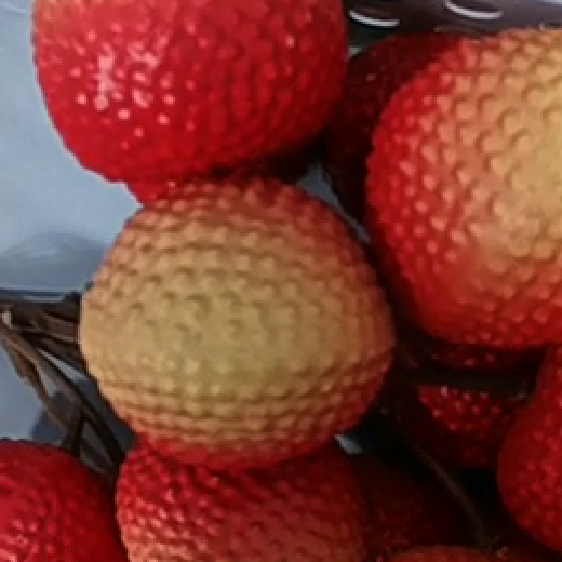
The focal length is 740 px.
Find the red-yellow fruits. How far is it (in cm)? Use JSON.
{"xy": [517, 186], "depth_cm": 6.8}
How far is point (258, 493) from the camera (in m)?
0.09
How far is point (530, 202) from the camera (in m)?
0.07
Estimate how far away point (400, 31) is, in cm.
11.8
